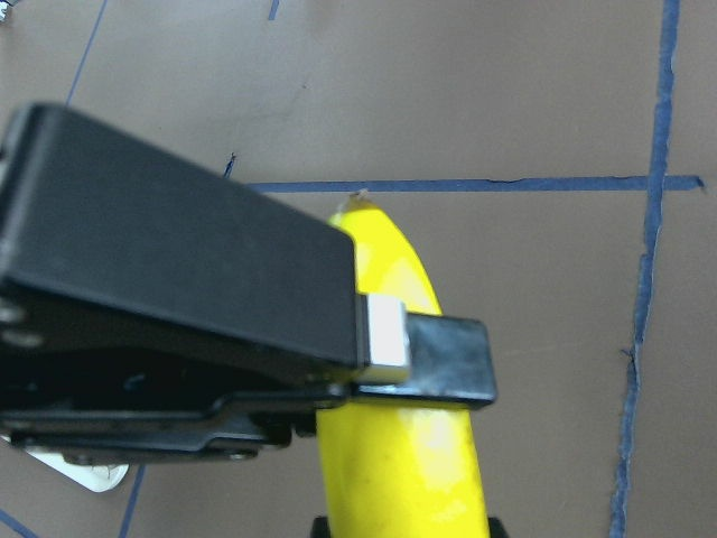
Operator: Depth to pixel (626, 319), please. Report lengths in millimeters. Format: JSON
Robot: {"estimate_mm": 316}
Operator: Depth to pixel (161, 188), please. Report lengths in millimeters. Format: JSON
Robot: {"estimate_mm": 80}
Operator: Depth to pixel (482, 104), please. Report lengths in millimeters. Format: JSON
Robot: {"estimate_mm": 413}
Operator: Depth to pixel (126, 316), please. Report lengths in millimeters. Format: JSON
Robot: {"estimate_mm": 73}
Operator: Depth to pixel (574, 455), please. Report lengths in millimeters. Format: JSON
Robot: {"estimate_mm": 310}
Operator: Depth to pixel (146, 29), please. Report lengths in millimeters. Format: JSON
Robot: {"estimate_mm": 734}
